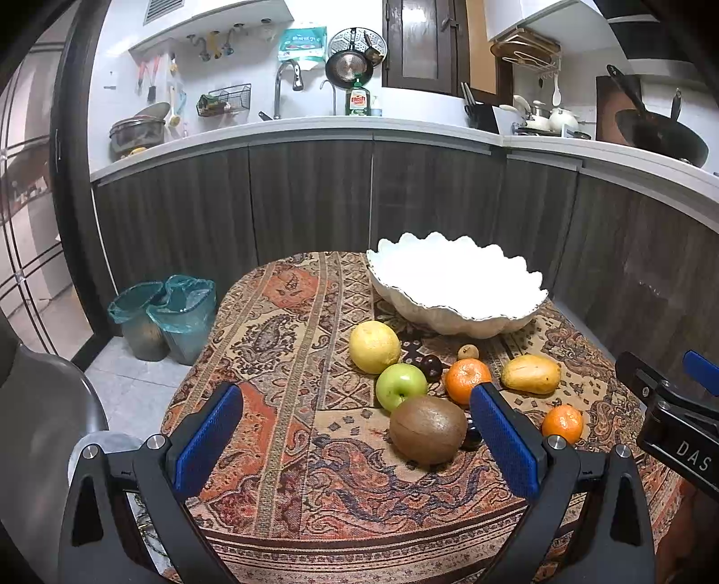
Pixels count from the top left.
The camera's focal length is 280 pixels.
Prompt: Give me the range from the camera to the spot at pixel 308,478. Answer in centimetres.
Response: The spot at pixel 308,478 is at a depth of 18.6 cm.

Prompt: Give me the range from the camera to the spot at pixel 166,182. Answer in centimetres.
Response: The spot at pixel 166,182 is at a depth of 76.3 cm.

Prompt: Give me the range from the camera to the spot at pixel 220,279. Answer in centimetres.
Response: The spot at pixel 220,279 is at a depth of 97.8 cm.

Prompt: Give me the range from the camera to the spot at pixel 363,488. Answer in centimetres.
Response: The spot at pixel 363,488 is at a depth of 18.1 cm.

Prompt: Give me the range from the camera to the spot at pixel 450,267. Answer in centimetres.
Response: The spot at pixel 450,267 is at a depth of 50.0 cm.

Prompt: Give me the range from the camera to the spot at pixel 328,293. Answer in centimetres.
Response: The spot at pixel 328,293 is at a depth of 44.1 cm.

